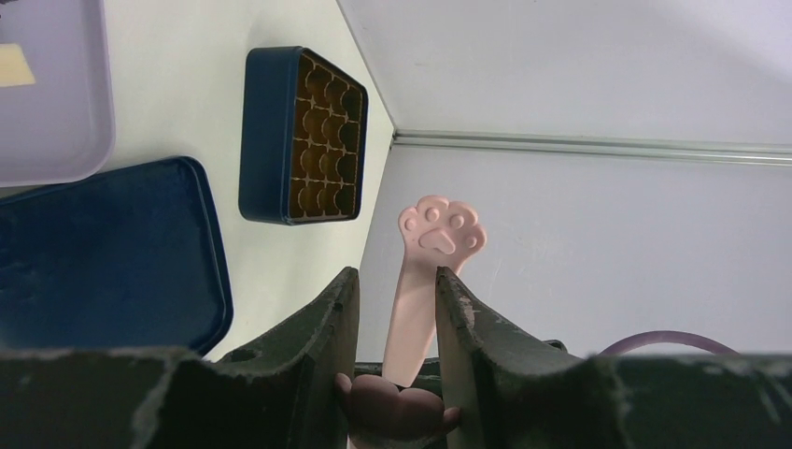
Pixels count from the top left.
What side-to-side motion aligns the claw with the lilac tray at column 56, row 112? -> left: 21.4 centimetres
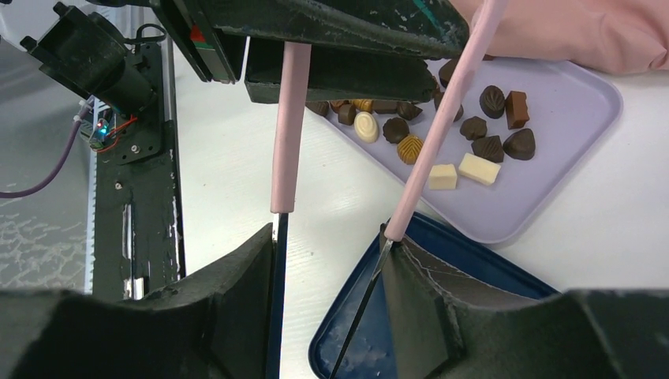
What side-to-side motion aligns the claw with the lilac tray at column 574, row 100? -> right: 25.8 centimetres
